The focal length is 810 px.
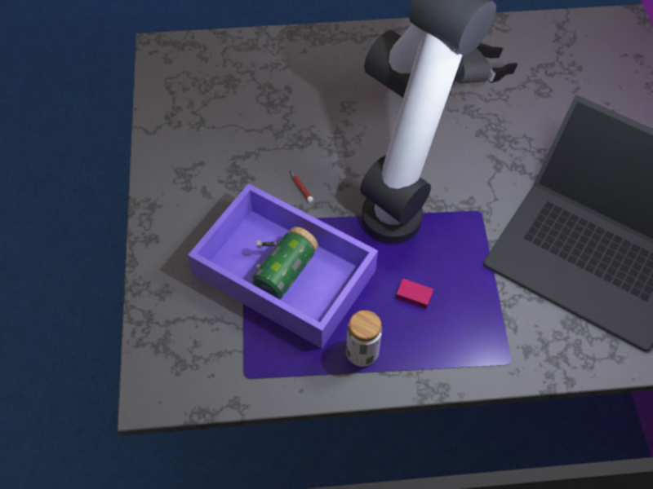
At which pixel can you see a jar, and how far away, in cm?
[363,338], 140.5 cm

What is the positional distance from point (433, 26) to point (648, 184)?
60.0 cm

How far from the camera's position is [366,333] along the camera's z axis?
140.8 centimetres

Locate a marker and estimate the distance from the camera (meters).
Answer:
(302, 187), 1.711 meters

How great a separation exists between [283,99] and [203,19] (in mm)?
1383

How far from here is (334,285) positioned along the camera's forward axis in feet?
5.221

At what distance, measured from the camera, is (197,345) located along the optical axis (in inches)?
60.01

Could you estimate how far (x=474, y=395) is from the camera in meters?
1.475

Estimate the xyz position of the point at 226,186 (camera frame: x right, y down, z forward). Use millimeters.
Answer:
(-212, -124, 1726)

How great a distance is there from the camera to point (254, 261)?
5.315 ft

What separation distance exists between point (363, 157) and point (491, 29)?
51.6cm

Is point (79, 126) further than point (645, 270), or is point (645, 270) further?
point (79, 126)

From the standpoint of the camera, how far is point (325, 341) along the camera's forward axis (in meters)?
1.516

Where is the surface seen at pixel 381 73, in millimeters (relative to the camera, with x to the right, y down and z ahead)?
(101, -314, 1494)

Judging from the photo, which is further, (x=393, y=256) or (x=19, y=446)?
(x=19, y=446)

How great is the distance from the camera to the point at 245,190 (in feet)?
5.332

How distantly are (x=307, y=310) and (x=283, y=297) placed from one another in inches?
2.17

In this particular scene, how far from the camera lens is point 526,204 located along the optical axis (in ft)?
5.545
